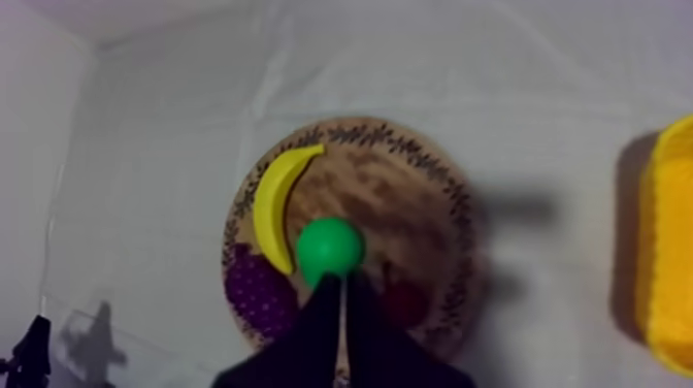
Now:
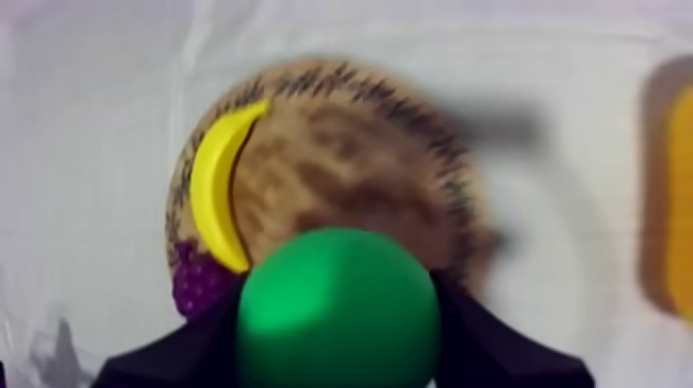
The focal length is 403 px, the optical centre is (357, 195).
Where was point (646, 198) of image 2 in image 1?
[614, 243]
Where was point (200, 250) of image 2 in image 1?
[253, 252]
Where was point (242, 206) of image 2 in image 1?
[293, 223]
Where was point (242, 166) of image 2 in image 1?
[297, 192]
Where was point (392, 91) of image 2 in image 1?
[418, 148]
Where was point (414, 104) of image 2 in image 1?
[434, 159]
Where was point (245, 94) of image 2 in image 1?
[306, 137]
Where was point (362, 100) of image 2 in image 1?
[396, 152]
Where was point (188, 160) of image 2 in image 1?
[252, 182]
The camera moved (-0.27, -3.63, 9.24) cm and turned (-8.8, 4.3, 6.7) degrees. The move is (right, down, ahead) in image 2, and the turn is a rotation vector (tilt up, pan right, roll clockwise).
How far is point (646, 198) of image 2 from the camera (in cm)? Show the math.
In image 1: (614, 243)
Lens distortion: too large to triangulate
Depth ≈ 25.9 cm
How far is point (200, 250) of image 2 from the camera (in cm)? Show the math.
In image 1: (253, 252)
Lens distortion: too large to triangulate
Depth ≈ 34.9 cm
